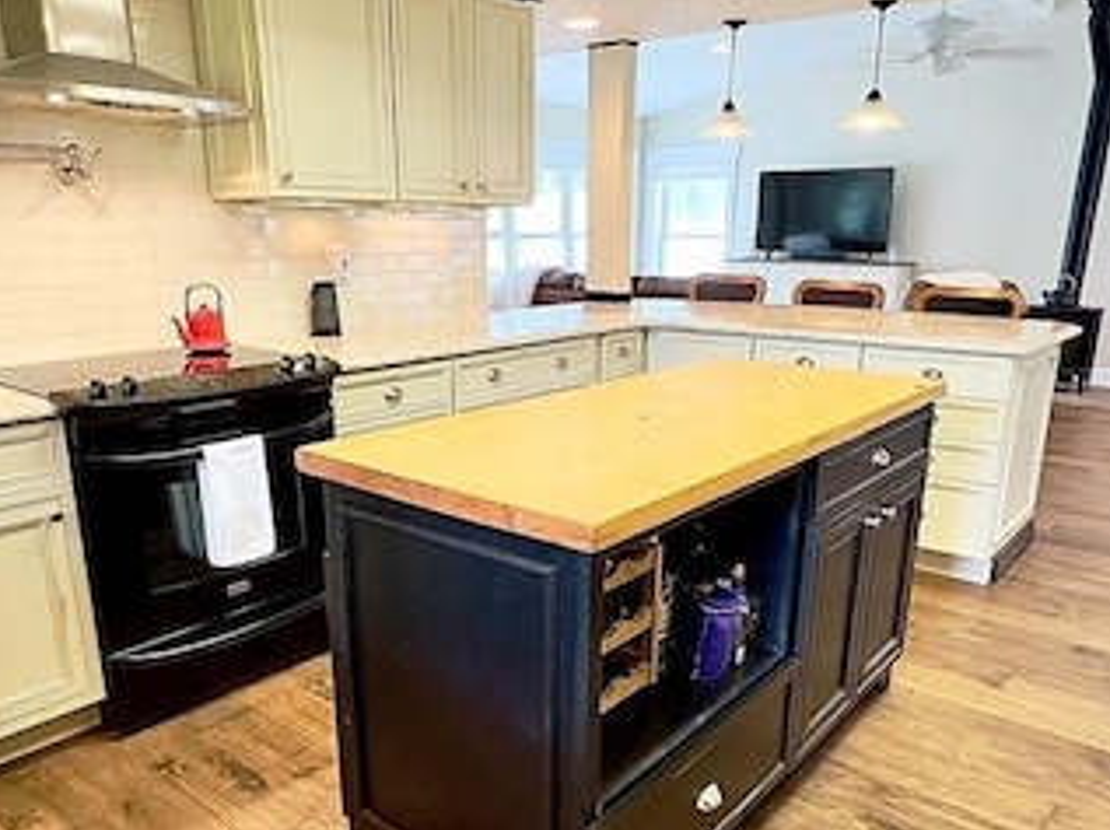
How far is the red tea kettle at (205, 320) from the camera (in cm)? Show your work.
Opposite edges: (202, 283), (202, 356)
Real size ≈ 22.0 cm
Size in pixels = 356 − 283 = 73 px
Focal length ≈ 900 px
Distance = focal length × real size ÷ size in pixels = 900 × 22.0 ÷ 73 = 271.2 cm
